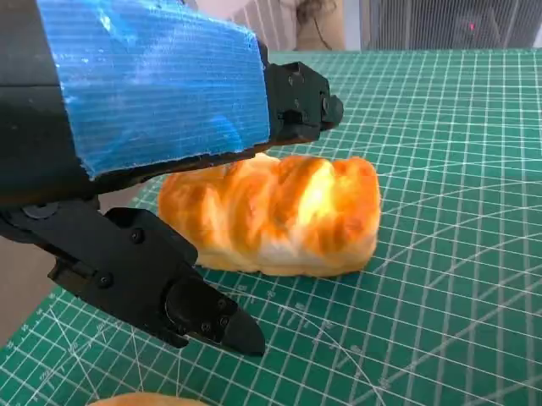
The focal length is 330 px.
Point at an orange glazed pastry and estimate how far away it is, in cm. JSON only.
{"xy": [292, 215], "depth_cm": 14.2}
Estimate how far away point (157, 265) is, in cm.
8.6
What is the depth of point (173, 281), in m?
0.09
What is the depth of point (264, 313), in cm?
15.8
